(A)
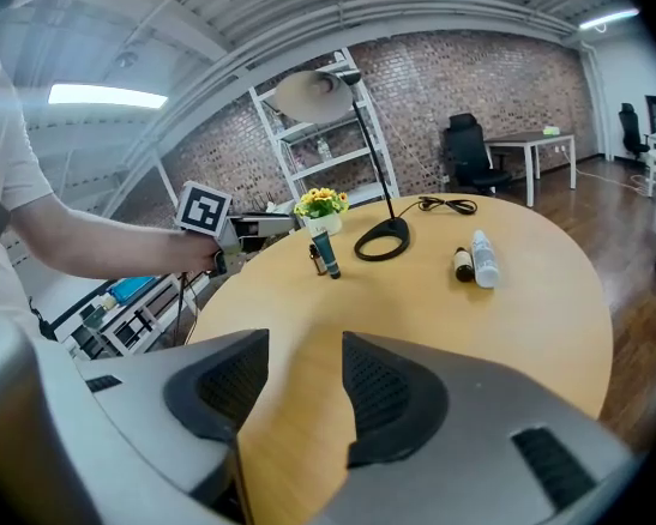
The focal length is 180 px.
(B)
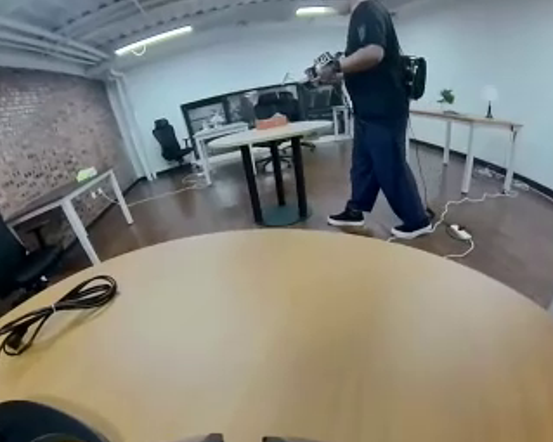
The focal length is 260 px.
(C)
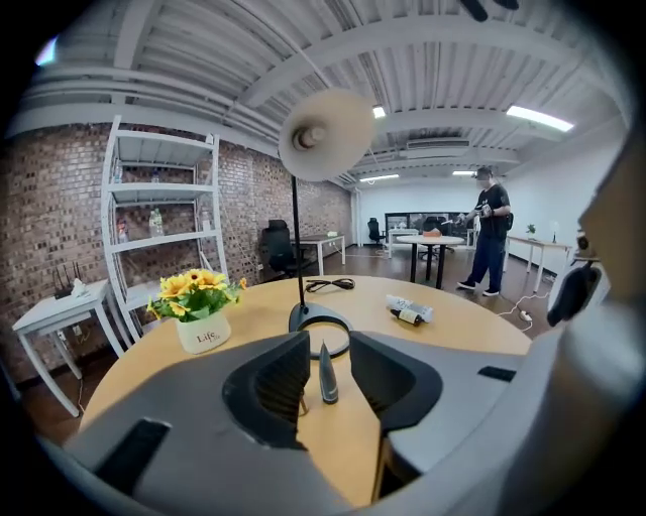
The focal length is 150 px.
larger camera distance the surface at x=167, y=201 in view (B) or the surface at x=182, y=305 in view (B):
The surface at x=167, y=201 in view (B)
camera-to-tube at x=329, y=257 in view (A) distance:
0.4m
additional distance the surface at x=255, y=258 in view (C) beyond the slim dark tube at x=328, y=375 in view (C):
2.2m
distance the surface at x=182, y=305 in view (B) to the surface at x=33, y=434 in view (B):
0.2m
